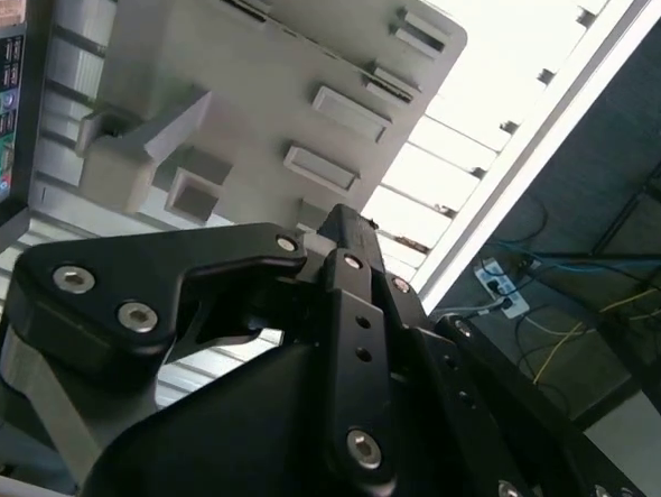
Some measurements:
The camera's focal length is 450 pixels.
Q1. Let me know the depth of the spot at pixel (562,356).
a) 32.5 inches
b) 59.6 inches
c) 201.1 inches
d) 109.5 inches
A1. b

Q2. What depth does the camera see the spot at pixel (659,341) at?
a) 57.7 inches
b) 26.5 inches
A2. a

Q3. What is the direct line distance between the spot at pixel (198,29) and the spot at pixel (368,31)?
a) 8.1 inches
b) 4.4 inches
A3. b

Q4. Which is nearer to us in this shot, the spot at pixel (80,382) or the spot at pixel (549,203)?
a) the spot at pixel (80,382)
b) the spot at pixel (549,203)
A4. a

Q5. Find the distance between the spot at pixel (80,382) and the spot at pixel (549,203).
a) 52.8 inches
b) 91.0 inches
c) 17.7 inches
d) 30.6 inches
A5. a

